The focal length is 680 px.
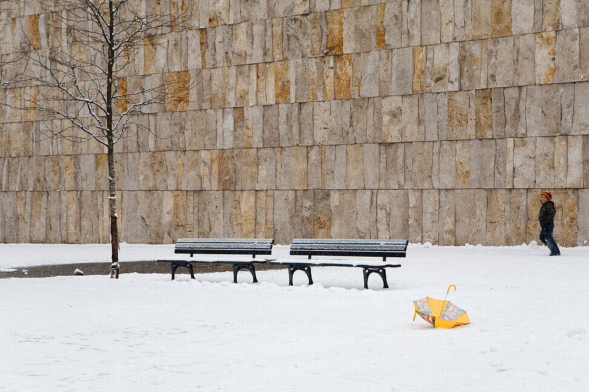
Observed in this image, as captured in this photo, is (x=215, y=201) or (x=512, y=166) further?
(x=215, y=201)

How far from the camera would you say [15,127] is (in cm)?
2712

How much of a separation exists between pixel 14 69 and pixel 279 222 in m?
13.1

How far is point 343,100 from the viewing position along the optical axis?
833 inches

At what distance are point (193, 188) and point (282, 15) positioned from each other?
21.6ft

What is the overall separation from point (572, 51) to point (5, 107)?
832 inches

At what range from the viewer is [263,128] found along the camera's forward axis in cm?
2240

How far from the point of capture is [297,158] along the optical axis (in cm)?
2181

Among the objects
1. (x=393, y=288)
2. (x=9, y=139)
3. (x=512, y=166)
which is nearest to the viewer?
(x=393, y=288)

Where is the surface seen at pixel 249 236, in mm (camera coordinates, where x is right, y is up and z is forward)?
(-1474, -1354, 22357)

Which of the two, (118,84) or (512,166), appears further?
(118,84)

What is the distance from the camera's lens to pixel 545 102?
18550 mm

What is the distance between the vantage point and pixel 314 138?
849 inches

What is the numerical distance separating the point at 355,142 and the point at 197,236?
257 inches

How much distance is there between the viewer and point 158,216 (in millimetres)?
24098

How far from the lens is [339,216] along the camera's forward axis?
21243 millimetres

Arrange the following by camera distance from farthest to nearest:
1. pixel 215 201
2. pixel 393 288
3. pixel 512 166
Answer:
pixel 215 201, pixel 512 166, pixel 393 288

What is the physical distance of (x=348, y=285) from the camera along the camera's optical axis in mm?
12528

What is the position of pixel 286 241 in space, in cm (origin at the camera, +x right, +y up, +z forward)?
(-27, -149, 2193)

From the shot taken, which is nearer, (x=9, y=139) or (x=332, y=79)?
(x=332, y=79)

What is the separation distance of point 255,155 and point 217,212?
93.7 inches

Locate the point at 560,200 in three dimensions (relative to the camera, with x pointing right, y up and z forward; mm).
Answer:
(7264, -124, 18350)

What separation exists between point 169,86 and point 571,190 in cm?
1355
